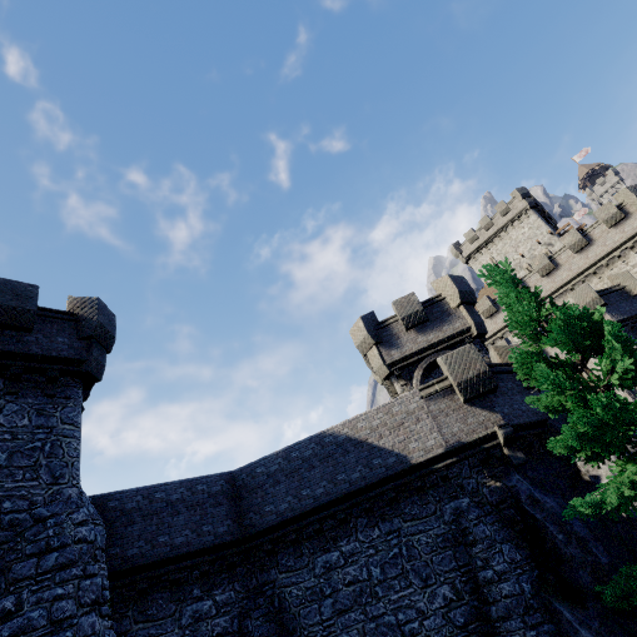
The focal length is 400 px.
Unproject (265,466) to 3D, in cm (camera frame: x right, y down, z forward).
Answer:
(-209, 596, 1614)

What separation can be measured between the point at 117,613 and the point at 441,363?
13.8 m

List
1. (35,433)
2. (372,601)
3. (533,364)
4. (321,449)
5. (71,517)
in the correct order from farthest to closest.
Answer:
(321,449) > (372,601) > (35,433) > (71,517) > (533,364)

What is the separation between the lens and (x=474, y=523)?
13.0 metres

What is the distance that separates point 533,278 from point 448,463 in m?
27.4

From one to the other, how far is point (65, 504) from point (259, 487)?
261 inches

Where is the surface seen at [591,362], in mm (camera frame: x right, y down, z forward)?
(19344, 3107, 27979)

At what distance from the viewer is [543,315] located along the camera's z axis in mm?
11212

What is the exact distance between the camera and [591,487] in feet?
41.9

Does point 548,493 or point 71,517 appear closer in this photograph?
point 71,517

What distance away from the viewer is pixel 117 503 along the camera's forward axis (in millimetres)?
14149

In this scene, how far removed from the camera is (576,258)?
109 ft

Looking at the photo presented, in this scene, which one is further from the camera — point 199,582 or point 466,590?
point 199,582

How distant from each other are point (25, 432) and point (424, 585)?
44.1 feet

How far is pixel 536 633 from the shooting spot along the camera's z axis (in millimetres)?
10572

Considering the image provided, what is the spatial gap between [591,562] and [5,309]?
63.0 feet

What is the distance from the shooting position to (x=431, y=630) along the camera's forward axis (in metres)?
12.4

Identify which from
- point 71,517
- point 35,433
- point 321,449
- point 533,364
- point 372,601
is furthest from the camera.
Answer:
point 321,449

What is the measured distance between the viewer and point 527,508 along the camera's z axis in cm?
1253

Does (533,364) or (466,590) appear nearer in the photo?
(533,364)

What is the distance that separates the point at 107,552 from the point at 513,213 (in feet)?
175

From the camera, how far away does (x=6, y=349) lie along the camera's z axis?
12864 millimetres

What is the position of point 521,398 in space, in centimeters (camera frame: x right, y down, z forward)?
(793, 313, 1545)
